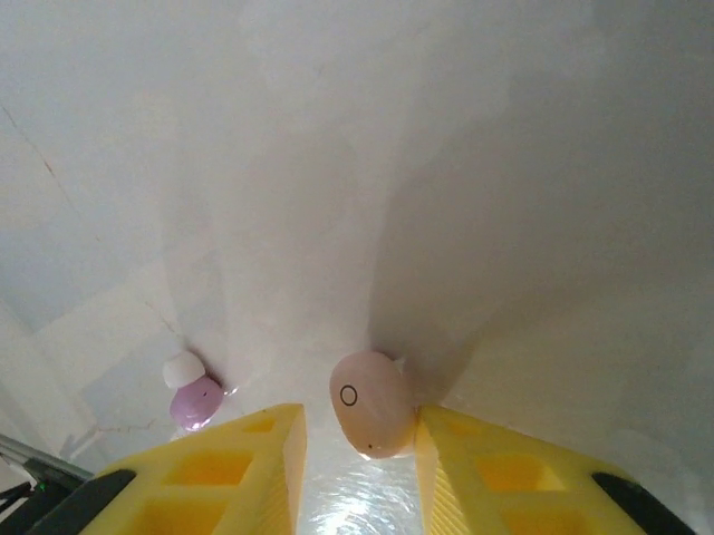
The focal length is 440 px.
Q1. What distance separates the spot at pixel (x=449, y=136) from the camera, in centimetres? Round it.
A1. That's 6 cm.

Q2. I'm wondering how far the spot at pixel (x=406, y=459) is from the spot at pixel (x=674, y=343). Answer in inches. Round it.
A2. Around 3 in.

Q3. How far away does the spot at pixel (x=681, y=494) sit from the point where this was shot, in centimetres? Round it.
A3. It's 7 cm away.

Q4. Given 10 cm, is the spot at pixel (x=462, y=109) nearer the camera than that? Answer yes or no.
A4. yes

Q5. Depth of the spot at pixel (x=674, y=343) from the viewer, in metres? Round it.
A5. Somewhere near 0.06 m.

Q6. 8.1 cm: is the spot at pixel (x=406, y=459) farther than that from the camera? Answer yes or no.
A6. yes

